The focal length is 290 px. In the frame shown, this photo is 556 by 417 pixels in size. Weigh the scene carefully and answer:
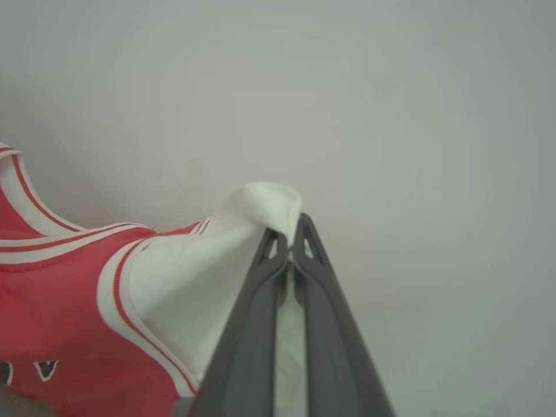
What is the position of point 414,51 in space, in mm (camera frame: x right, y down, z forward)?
(122, -142, 246)

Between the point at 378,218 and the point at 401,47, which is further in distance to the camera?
the point at 378,218

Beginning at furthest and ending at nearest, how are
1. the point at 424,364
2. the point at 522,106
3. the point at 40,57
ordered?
the point at 424,364 > the point at 40,57 > the point at 522,106

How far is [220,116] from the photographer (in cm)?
28.6

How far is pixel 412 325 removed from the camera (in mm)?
328

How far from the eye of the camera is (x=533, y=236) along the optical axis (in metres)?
0.27

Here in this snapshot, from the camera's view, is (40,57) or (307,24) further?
(40,57)

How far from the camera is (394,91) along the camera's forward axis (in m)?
0.26

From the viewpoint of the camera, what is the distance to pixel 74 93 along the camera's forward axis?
30.9cm

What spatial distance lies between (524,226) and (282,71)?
285 millimetres

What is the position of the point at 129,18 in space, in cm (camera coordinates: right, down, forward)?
(-14.4, -18.4, 27.0)

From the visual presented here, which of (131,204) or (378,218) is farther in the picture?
(131,204)

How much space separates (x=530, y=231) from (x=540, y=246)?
19 millimetres

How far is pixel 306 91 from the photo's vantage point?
272 mm

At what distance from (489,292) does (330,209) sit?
19.5 centimetres

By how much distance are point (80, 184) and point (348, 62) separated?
336 millimetres

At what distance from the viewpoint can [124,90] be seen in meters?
0.30

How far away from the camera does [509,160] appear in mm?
256

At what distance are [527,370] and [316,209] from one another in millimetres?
325

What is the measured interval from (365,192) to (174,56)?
0.761ft

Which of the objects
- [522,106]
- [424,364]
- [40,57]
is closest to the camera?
[522,106]

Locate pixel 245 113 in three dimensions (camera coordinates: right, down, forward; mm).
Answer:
(-33, -95, 281)

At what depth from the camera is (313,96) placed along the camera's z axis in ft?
0.89
